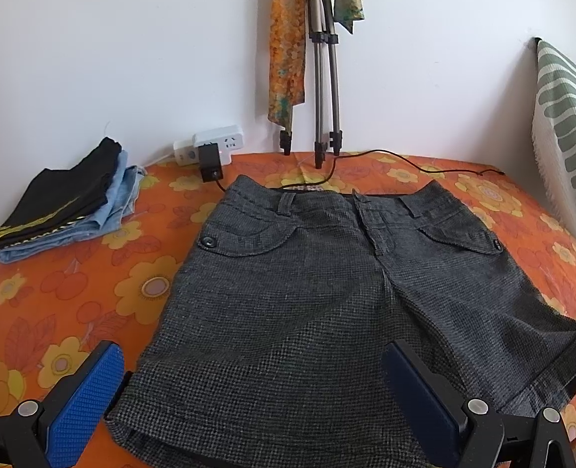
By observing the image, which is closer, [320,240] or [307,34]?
[320,240]

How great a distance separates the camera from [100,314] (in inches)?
11.28

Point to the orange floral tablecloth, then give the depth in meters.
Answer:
[60, 321], 0.272 meters

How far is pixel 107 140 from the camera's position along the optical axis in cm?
47.7

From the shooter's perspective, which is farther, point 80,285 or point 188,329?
point 80,285

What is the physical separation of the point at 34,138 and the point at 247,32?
53.5cm

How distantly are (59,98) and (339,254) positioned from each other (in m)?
0.644

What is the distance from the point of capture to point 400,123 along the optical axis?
64.6cm

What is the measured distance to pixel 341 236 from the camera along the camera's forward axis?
1.245 ft

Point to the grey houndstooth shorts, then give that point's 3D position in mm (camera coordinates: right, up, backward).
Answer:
(339, 321), at (46, -76, -260)

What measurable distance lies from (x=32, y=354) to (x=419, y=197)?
1.926 ft

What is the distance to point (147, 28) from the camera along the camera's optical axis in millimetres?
450

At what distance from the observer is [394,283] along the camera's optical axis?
297 millimetres

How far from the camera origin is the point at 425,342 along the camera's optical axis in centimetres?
23.0

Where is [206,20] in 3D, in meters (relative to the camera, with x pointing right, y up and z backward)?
(-0.141, 0.412, -0.468)

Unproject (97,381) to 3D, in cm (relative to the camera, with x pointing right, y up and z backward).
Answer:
(-6.0, -4.7, -7.6)

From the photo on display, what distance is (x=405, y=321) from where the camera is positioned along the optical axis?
249 millimetres

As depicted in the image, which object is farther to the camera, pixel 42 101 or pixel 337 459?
pixel 42 101

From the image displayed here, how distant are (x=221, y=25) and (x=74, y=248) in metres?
0.479
